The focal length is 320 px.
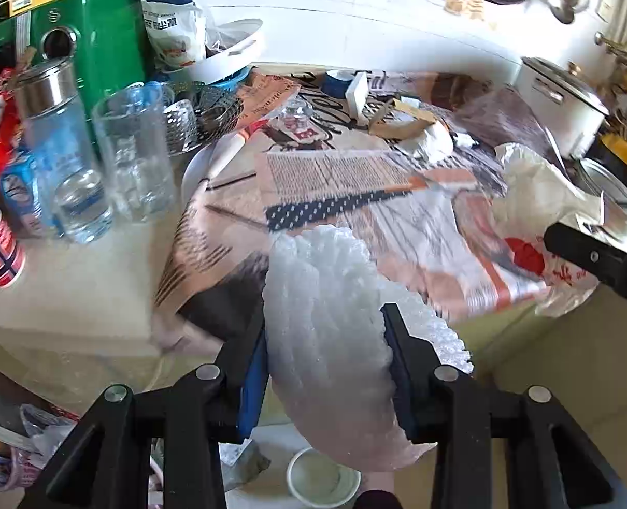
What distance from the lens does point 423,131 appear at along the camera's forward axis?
1.492 feet

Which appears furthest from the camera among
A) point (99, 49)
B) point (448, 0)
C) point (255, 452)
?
point (255, 452)

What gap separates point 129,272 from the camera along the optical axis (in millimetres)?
266

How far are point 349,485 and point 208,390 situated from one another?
2.609 feet

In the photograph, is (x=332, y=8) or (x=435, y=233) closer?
(x=435, y=233)

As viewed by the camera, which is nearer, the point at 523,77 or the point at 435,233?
the point at 435,233

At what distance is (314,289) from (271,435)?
0.861 meters

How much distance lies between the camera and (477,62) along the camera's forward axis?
0.606m

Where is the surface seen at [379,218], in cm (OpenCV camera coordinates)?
(7.5, -4.1, 35.8)

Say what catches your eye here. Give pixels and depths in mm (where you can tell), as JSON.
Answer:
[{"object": "white foam net", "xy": [328, 340]}, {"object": "newspaper-covered table", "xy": [237, 245], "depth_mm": 304}]

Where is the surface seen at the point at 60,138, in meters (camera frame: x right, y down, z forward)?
(-0.240, -0.102, 0.214)

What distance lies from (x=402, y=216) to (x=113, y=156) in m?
0.320

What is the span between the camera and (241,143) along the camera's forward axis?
380 millimetres

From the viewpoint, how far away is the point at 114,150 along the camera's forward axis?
9.39 inches

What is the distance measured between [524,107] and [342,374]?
0.689 meters

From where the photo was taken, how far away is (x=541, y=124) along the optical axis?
1.611ft

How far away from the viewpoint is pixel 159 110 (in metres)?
0.251

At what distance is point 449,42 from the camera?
563mm
